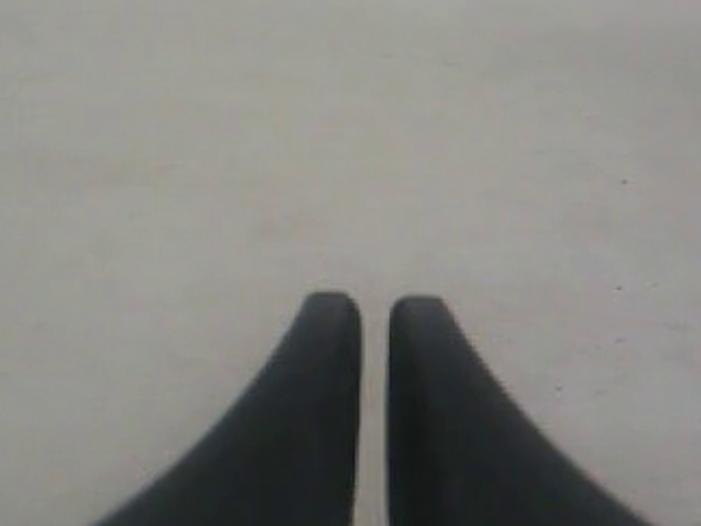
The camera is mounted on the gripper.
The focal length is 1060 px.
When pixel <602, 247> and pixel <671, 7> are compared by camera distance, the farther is pixel <671, 7>.
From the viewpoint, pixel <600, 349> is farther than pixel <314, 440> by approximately 27.3 centimetres.
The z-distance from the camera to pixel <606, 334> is 36.2 centimetres.
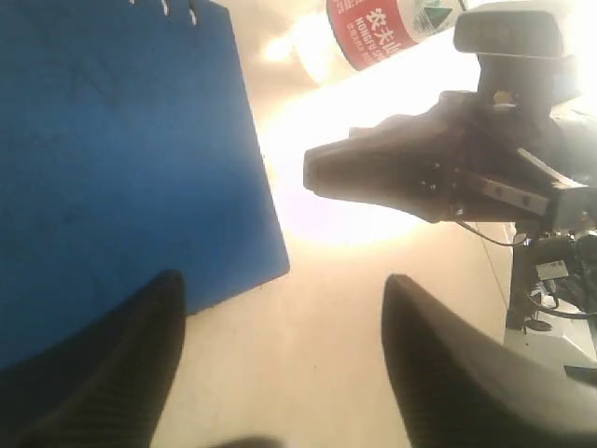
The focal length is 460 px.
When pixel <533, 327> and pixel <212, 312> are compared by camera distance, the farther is pixel <533, 327>.
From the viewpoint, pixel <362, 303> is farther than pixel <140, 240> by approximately 16.7 centimetres.
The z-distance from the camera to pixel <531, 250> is 109.5 centimetres.
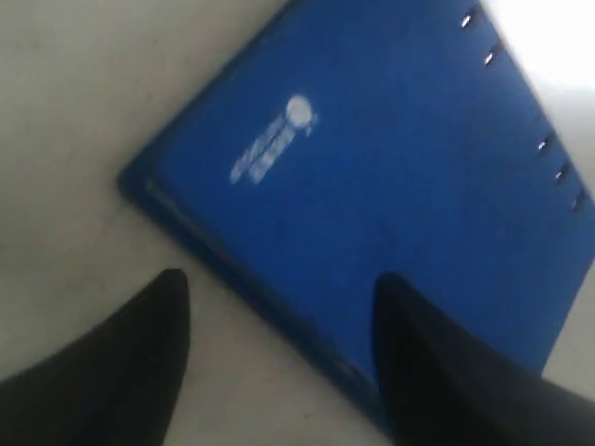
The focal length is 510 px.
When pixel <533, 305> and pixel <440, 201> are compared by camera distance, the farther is pixel <533, 305>.
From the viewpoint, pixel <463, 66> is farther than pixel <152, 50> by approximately 5.7 centimetres.
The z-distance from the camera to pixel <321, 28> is 16.1 centimetres.
